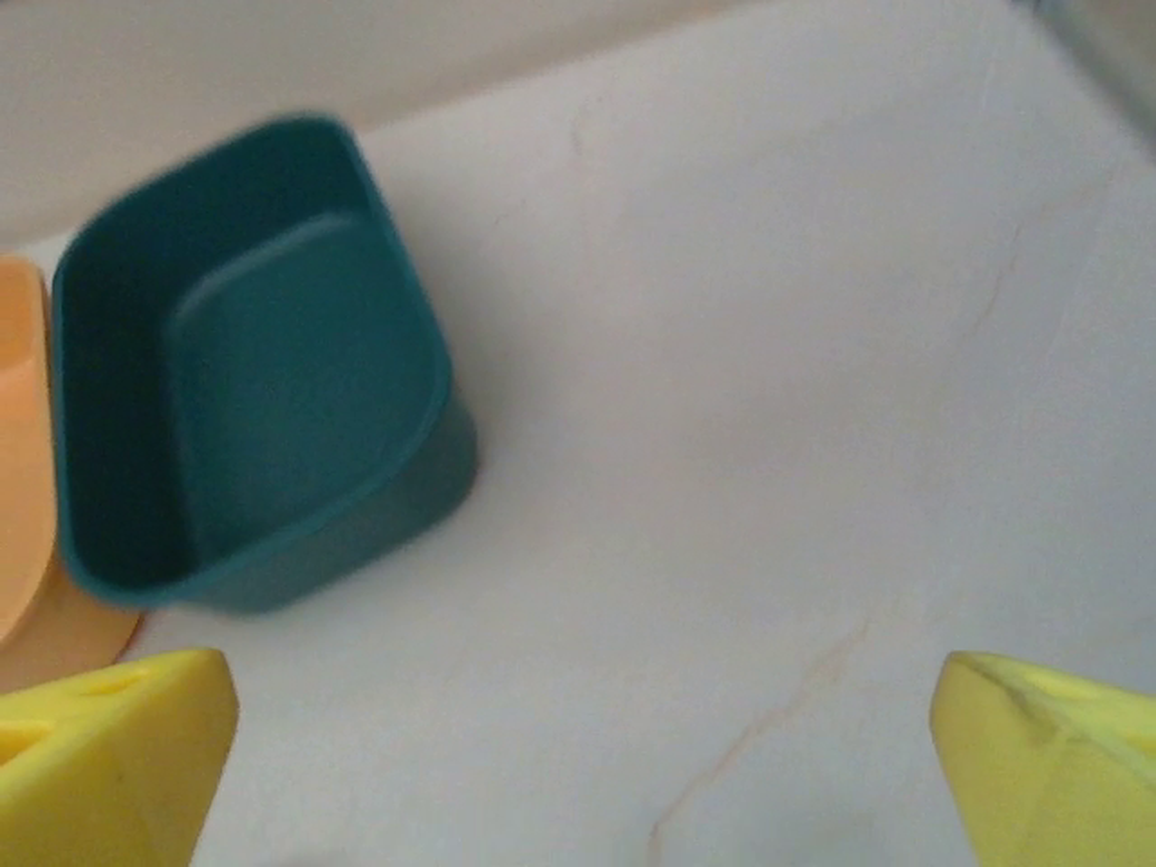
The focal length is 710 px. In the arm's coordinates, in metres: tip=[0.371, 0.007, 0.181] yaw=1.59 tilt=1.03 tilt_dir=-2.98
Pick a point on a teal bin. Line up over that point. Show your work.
Teal bin: pixel (262, 423)
Spot straight below the gripper: (695, 791)
Error right in the picture ≈ -0.199 m
Error up in the picture ≈ 0.164 m
Picture right, in the arm's axes = (cos(yaw), sin(yaw)) = (cos(1.59), sin(1.59)) = (-0.019, 1.000)
Picture up, in the arm's axes = (-sin(yaw), cos(yaw)) = (-1.000, -0.019)
Move = error right × picture right + error up × picture up = -0.199 × (-0.019, 1.000) + 0.164 × (-1.000, -0.019) = (-0.160, -0.202) m
New position = tip + move = (0.371, 0.007) + (-0.160, -0.202) = (0.211, -0.195) m
Length of the move = √((-0.160)² + (-0.202)²) = 0.258 m
Lined up before moving (within 0.02 m)? 0.258 ≥ 0.02, so no
